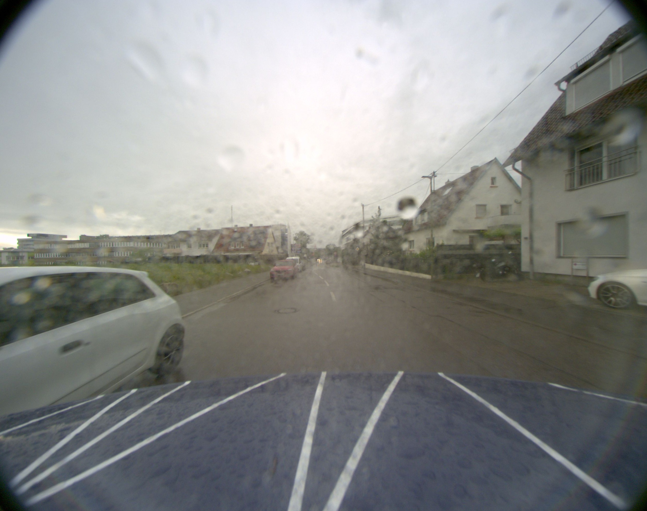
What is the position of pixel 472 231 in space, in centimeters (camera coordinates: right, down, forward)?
(1275, -227, 1966)

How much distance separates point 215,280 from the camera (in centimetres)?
1475

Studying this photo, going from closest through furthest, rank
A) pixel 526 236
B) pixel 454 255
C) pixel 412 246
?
pixel 526 236, pixel 454 255, pixel 412 246

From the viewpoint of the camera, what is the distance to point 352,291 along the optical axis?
10706 millimetres

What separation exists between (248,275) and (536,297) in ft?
63.5

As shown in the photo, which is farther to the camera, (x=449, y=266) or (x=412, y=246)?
(x=412, y=246)

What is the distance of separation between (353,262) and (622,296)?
134 feet

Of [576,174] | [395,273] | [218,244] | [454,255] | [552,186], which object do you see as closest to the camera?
[576,174]

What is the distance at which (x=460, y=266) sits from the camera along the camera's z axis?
13.4 m

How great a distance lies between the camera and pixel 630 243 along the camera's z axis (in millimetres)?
7604

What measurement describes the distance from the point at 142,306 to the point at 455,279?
13.9 m

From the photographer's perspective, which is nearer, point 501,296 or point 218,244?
point 501,296

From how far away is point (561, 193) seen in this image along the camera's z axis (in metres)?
9.74

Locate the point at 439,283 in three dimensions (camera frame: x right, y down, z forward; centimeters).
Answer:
(607, 136, 1198)

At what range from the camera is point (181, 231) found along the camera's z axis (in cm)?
5543

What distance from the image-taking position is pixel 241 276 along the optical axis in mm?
18940

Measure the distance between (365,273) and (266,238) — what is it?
3177 centimetres

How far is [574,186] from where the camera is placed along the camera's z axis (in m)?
9.38

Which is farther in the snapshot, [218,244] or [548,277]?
[218,244]

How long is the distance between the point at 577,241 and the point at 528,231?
2.11 metres

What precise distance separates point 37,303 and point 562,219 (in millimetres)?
14940

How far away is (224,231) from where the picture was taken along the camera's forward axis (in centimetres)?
5283

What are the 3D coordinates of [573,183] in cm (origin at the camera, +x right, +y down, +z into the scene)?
(1027, -308, 938)
